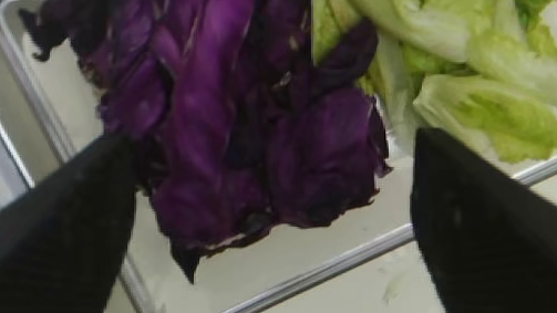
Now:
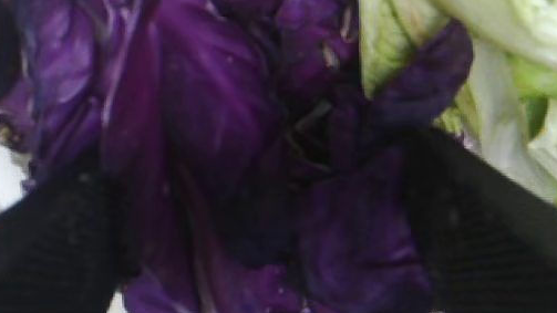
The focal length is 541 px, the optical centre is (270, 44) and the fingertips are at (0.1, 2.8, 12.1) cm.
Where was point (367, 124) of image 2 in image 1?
[314, 84]
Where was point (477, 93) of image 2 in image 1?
[382, 69]
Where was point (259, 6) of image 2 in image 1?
[252, 4]
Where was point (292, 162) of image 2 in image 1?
[266, 104]
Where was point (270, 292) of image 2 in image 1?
[245, 190]
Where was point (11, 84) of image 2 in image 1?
[98, 44]
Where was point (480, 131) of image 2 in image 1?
[385, 96]
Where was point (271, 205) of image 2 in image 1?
[250, 128]
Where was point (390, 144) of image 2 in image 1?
[327, 93]
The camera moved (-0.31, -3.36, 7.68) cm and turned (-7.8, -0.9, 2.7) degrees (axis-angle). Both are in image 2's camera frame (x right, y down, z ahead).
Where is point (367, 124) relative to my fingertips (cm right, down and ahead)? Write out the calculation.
In image 1: (314, 84)
Lens distortion: small
With the camera's turn undone = (314, 84) rotated by (7.8, 0.9, -2.7) degrees = (323, 8)
Shift in y = 8 − 124 = -116 px
Pixels from centre = 8 − 44 = -36 px
Depth = (focal length × move down − pixels from centre × move ahead) / shift = (541 × (-3.36) − (-36) × 7.68) / (-116) = (-1817.76 − (-276.48)) / (-116) = -1541.28 / (-116) = 13.3 cm
Right of the camera = (x − centre x) × depth / focal length = (367 − 270) × 13.3 / 541 = 2.4 cm
Down from the camera = (y − centre y) × depth / focal length = (124 − 44) × 13.3 / 541 = 2.0 cm
Offset = (right, down, depth) − fingertips = (2.4, 2.0, 13.3) − (0.1, 2.8, 12.1) = (2.3, -0.8, 1.2) cm
If I closed now, would that point be between the fingertips? maybe
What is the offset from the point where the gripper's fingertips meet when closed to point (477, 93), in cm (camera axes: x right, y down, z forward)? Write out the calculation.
In image 1: (382, 69)
Lens distortion: small
With the camera's turn undone = (382, 69) rotated by (7.8, 0.9, -2.7) degrees = (391, -10)
Shift in y = -10 − 93 = -103 px
Pixels from centre = -10 − 44 = -54 px
Depth = (focal length × move down − pixels from centre × move ahead) / shift = (541 × (-3.36) − (-54) × 7.68) / (-103) = (-1817.76 − (-414.72)) / (-103) = -1403.04 / (-103) = 13.6 cm
Right of the camera = (x − centre x) × depth / focal length = (477 − 270) × 13.6 / 541 = 5.2 cm
Down from the camera = (y − centre y) × depth / focal length = (93 − 44) × 13.6 / 541 = 1.2 cm
Offset = (right, down, depth) − fingertips = (5.2, 1.2, 13.6) − (0.1, 2.8, 12.1) = (5.1, -1.6, 1.5) cm
If I closed now, would that point be between the fingertips? no
